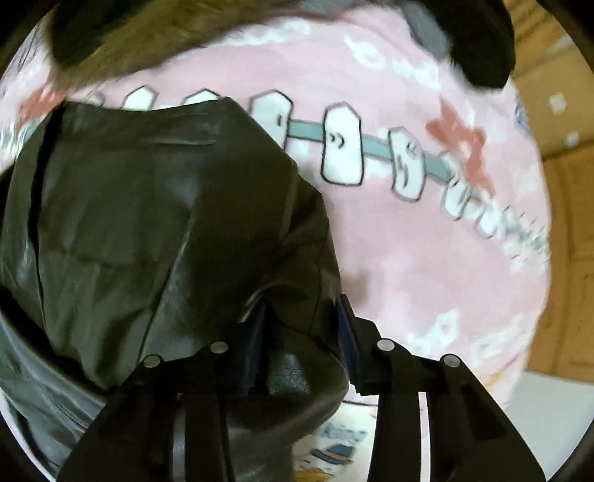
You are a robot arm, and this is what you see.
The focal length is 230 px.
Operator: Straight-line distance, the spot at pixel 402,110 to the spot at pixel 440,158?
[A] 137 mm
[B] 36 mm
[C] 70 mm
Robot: C
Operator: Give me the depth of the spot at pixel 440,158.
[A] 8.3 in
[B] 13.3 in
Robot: A
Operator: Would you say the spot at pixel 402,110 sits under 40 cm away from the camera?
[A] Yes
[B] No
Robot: A
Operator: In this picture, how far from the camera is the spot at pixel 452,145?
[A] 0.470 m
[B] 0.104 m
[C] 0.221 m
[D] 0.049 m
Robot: C
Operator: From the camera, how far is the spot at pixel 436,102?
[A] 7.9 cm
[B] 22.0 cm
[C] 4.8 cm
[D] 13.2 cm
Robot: B
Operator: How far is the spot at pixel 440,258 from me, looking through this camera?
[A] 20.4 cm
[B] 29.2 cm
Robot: A
